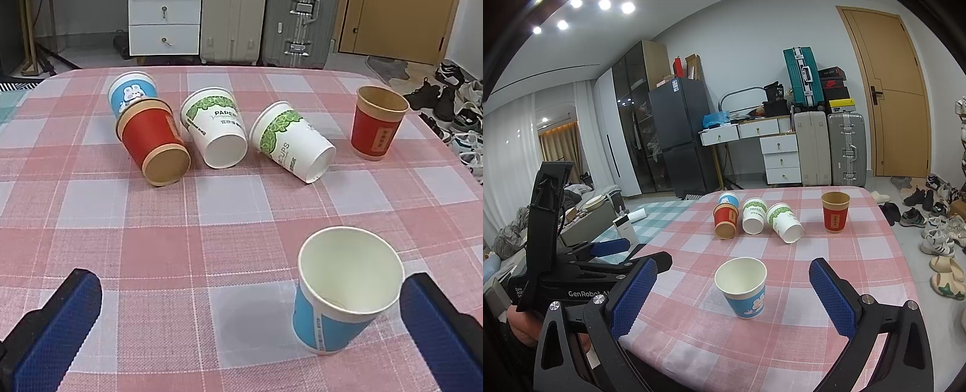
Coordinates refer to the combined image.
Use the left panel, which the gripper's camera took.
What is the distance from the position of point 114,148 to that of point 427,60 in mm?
2774

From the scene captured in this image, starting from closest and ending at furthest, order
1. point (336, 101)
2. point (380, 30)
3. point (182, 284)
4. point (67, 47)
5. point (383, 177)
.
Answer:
point (182, 284)
point (383, 177)
point (336, 101)
point (67, 47)
point (380, 30)

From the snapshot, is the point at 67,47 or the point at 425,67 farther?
the point at 425,67

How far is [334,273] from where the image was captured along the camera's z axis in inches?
10.76

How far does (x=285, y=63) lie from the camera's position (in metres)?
1.77

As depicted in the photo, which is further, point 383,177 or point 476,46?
point 476,46

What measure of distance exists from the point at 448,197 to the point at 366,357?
28.1 cm

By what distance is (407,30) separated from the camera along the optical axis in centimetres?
225.6

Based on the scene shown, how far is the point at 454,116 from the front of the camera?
1662mm

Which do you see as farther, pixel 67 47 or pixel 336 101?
pixel 67 47

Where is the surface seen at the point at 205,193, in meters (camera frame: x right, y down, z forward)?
(-0.041, -0.002, 0.407)

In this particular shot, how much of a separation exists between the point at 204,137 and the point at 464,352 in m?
0.37

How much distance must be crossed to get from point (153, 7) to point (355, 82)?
125.2 centimetres

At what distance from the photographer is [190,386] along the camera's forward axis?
0.797 ft

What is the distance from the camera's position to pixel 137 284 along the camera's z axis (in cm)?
30.7

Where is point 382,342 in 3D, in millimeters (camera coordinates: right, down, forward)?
(122, 130, 279)

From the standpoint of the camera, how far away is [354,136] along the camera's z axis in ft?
1.59

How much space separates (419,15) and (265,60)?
140.0cm

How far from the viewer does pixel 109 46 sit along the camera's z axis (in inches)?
79.91

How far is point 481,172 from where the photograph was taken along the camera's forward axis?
1.13 meters

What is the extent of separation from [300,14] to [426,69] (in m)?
1.34

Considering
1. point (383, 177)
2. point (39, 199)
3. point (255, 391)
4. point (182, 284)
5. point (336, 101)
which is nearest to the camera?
point (255, 391)

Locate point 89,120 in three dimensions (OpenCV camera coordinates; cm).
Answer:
(-23.2, -11.3, 50.5)
